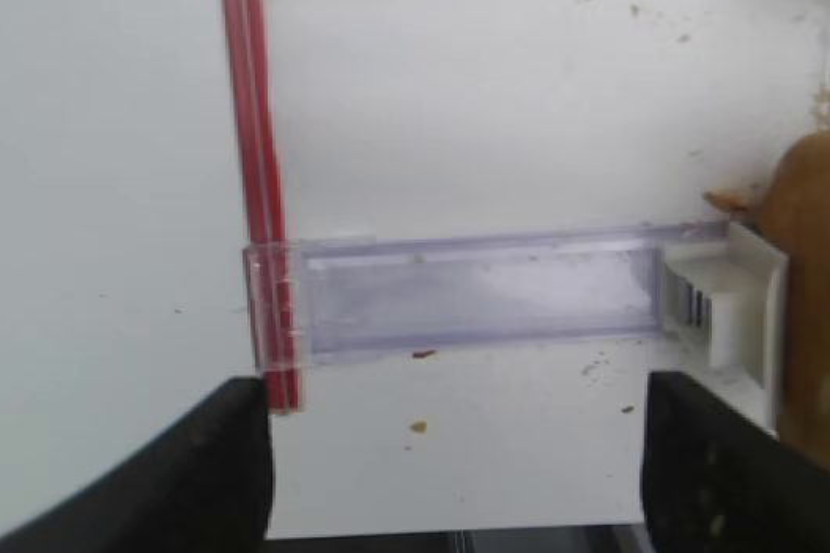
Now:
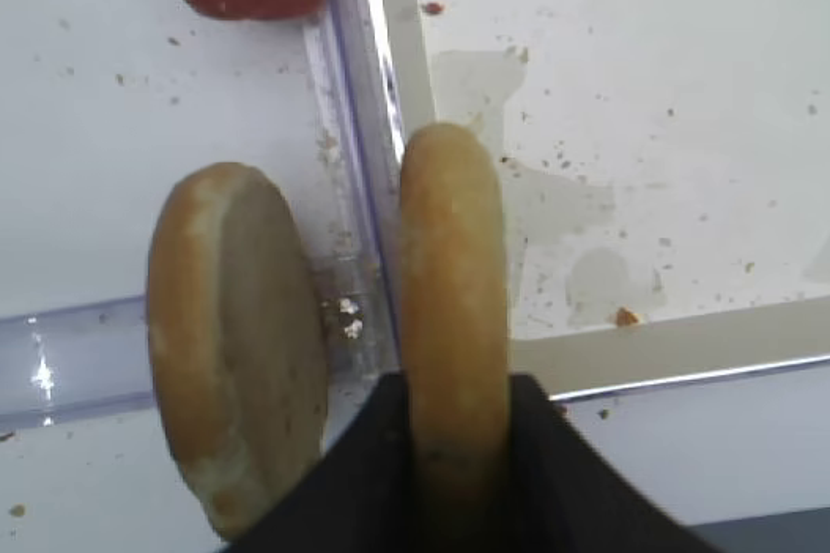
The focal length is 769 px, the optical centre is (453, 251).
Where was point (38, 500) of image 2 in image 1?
[439, 420]
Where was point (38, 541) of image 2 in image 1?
[430, 459]
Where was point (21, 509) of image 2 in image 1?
[422, 426]
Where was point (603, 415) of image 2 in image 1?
out of view
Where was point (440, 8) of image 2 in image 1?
out of view
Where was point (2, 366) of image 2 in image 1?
[440, 285]
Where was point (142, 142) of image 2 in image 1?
[637, 77]
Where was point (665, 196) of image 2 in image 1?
out of view
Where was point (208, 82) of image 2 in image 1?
[721, 23]
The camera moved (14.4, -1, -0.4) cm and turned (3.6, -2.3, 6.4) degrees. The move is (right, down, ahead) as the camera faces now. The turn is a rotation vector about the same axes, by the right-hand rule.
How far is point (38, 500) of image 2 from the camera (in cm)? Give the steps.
In image 1: (439, 420)
Lens distortion: small
Corrected for the turn = (439, 420) rotated by (-3.6, 2.3, -6.4) degrees = (492, 470)
Parallax in x = 492 - 38 = 454 px
Pixels from centre = 492 - 453 = 39 px
Depth = (focal length × move right - pixels from centre × move ahead) / parallax = (769 × 14.4 - 39 × (-0.4)) / 454 = (11073.6 - (-15.6)) / 454 = 11089.2 / 454 = 24.4 cm
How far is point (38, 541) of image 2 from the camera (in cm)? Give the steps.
In image 1: (430, 459)
Lens distortion: small
Corrected for the turn = (430, 459) rotated by (-3.6, 2.3, -6.4) degrees = (487, 511)
Parallax in x = 487 - 38 = 449 px
Pixels from centre = 487 - 453 = 34 px
Depth = (focal length × move right - pixels from centre × move ahead) / parallax = (769 × 14.4 - 34 × (-0.4)) / 449 = (11073.6 - (-13.6)) / 449 = 11087.2 / 449 = 24.7 cm
